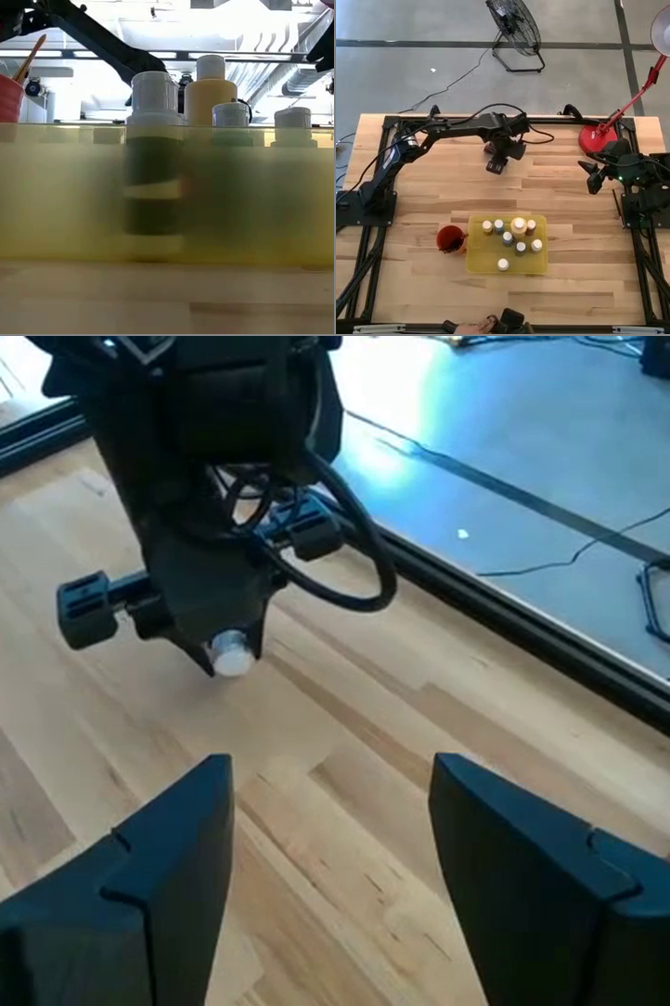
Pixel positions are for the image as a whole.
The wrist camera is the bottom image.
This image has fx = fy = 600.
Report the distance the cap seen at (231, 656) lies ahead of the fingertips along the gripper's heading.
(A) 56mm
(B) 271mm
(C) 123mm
B
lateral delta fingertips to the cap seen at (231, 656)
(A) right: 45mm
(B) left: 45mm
B
